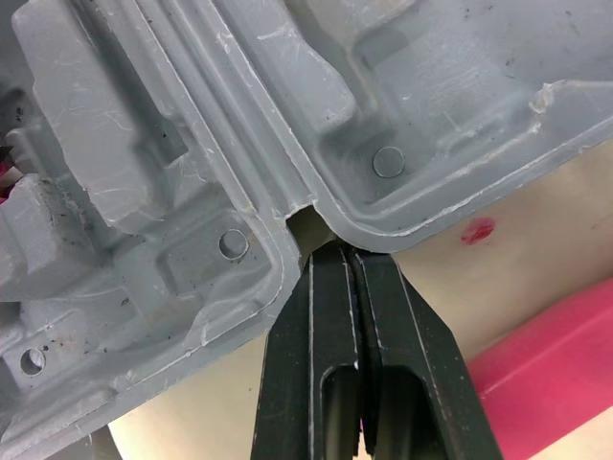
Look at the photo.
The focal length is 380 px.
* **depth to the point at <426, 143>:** 10.3 cm.
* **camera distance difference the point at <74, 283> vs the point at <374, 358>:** 6.1 cm.
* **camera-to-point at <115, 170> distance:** 10.2 cm.
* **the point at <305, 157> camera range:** 8.5 cm.
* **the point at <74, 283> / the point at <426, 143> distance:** 11.7 cm.
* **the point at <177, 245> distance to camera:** 11.7 cm.
